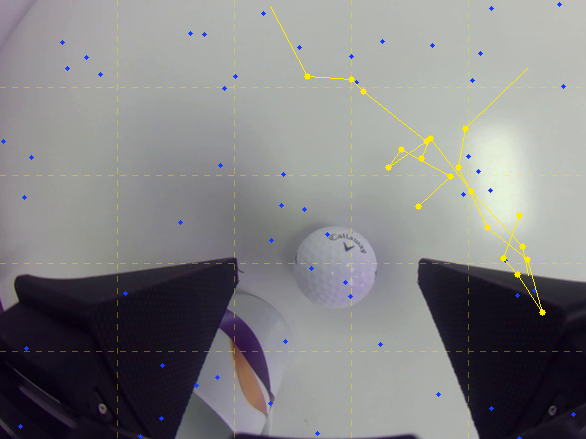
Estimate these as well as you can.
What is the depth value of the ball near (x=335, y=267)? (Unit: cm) 13.8 centimetres
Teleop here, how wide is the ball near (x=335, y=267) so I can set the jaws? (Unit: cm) 4.1 centimetres
